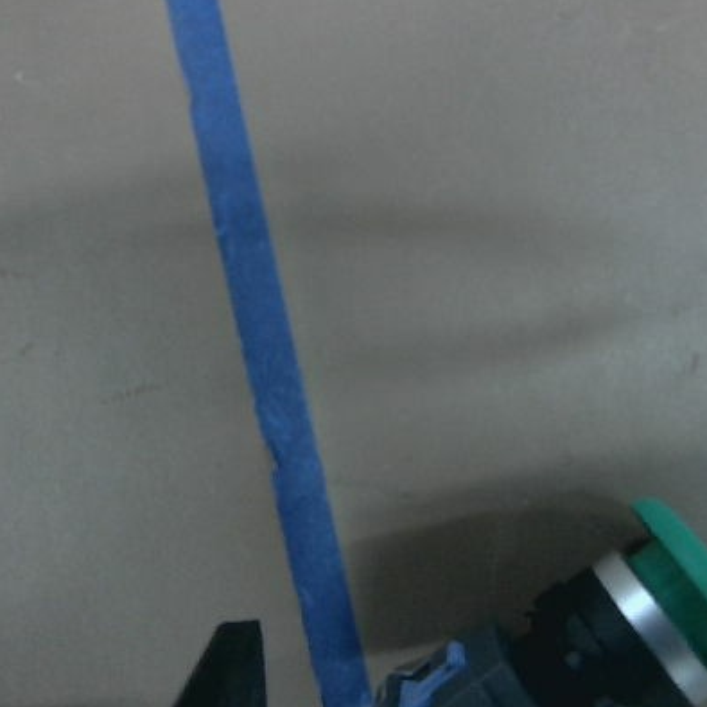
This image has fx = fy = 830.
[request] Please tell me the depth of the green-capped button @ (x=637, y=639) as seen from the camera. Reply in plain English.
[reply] The green-capped button @ (x=637, y=639) sits 14.7 cm from the camera.
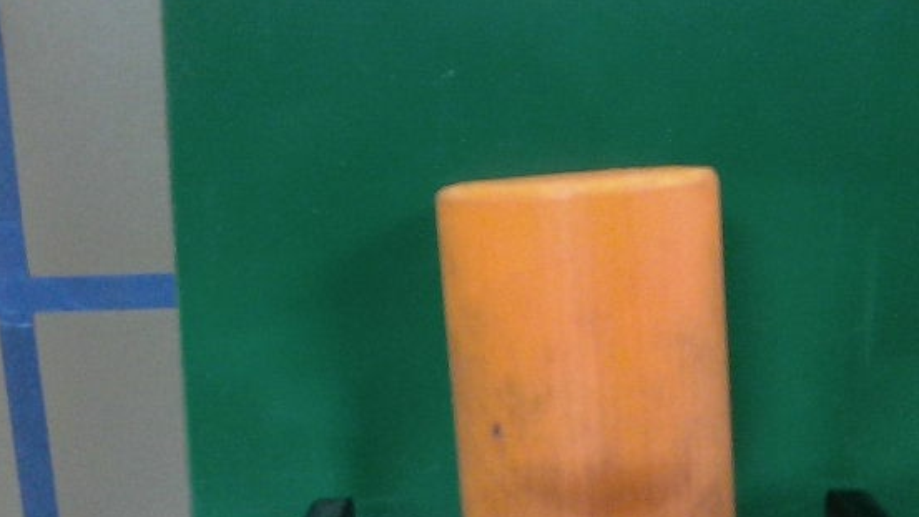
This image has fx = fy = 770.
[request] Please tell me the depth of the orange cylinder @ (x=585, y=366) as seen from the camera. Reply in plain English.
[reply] The orange cylinder @ (x=585, y=366) sits 11.8 cm from the camera.
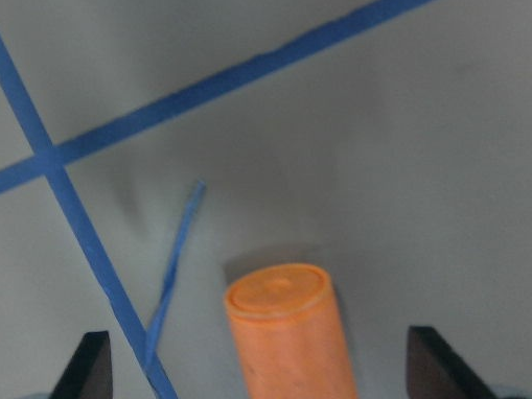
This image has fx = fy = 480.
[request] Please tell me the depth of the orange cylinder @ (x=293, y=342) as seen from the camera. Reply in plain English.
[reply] The orange cylinder @ (x=293, y=342) sits 18.5 cm from the camera.
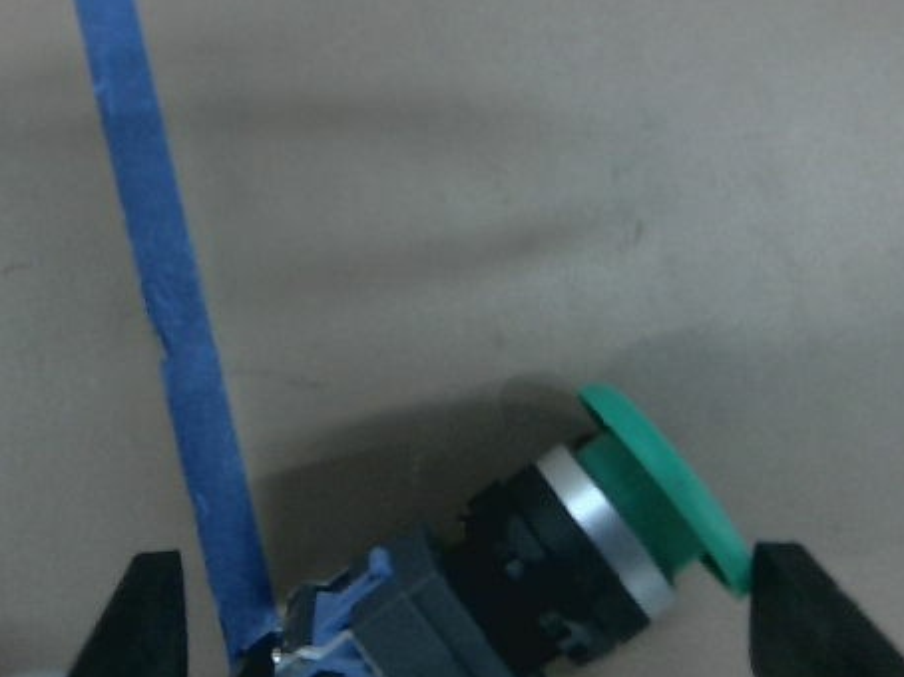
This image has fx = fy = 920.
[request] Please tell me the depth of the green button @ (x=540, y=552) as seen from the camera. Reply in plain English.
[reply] The green button @ (x=540, y=552) sits 14.4 cm from the camera.
